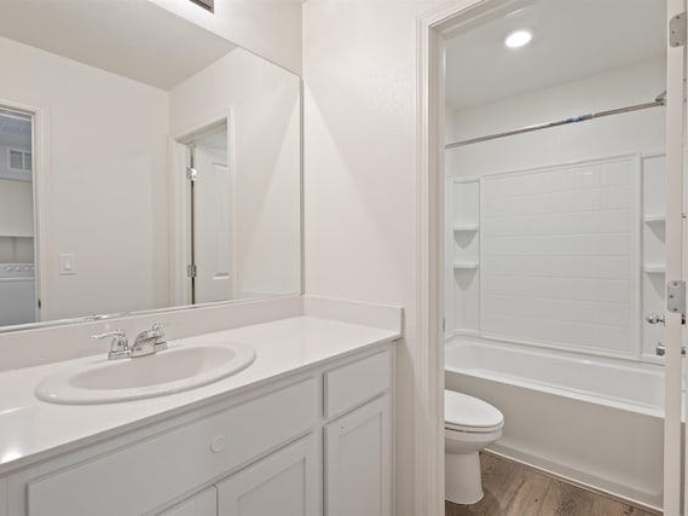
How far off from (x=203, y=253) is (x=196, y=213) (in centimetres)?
16

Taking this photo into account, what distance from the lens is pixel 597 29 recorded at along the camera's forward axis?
5.81 ft

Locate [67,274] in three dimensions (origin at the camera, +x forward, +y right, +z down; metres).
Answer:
(1.10, -0.86, 0.05)

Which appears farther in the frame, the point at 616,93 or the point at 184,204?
the point at 616,93

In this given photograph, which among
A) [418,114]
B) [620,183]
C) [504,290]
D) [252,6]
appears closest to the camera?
[418,114]

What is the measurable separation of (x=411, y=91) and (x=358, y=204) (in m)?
0.48

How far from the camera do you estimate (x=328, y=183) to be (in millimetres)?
1598

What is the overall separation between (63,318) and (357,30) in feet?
5.02

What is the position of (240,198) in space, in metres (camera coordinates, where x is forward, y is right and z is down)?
(1.57, -0.47, -0.27)

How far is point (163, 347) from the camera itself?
1.12 m

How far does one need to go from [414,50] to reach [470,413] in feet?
5.31

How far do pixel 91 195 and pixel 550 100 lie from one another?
111 inches

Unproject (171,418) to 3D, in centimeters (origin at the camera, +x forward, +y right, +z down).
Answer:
(73, -36, 34)

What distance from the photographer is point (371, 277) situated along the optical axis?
143 centimetres

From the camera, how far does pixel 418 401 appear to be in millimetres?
1286

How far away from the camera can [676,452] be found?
2.72 feet

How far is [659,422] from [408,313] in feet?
4.29

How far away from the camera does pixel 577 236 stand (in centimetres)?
232

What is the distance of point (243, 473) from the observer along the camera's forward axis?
2.80 feet

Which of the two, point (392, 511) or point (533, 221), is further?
point (533, 221)

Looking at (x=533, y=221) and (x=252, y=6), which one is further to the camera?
(x=533, y=221)

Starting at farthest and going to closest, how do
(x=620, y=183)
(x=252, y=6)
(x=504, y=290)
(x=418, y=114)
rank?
1. (x=504, y=290)
2. (x=620, y=183)
3. (x=252, y=6)
4. (x=418, y=114)

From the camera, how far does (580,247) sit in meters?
2.31
